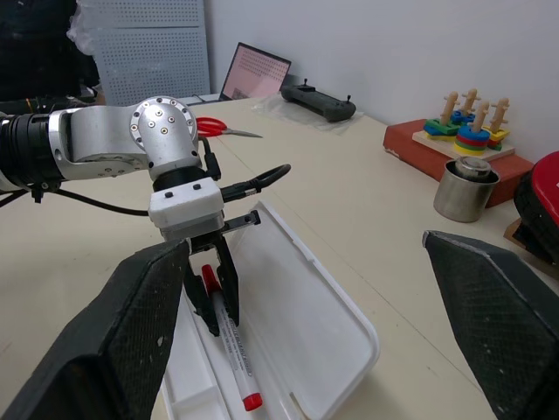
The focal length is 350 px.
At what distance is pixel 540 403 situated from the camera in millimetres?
61

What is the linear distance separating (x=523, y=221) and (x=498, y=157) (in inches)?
7.72

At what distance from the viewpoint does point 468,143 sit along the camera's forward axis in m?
0.55

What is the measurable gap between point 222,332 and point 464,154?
47.4 centimetres

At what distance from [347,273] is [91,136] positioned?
0.970 ft

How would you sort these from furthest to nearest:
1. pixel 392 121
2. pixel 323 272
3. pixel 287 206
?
pixel 392 121 > pixel 287 206 > pixel 323 272

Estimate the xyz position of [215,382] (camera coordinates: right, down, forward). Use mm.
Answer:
(-50, 143, 284)

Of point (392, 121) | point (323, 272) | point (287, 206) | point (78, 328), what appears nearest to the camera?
point (78, 328)

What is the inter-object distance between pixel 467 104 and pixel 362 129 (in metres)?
0.22

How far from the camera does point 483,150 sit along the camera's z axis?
1.822 feet

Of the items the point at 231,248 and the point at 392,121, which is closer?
the point at 231,248

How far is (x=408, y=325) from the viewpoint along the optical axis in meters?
0.35

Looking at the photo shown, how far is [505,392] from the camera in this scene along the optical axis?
68 millimetres

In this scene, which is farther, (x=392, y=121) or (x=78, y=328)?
(x=392, y=121)

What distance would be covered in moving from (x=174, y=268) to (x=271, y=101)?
82.9 cm

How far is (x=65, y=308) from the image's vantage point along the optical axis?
13.19 inches

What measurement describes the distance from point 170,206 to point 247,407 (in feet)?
0.52

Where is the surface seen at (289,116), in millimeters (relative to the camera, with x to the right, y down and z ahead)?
(33, -216, 802)

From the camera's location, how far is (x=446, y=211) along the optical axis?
0.51 m

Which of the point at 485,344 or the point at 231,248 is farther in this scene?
the point at 231,248

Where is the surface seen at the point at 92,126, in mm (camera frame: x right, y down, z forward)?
(-151, -68, 281)

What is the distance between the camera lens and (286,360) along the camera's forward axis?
0.964ft

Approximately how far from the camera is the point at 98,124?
282 millimetres
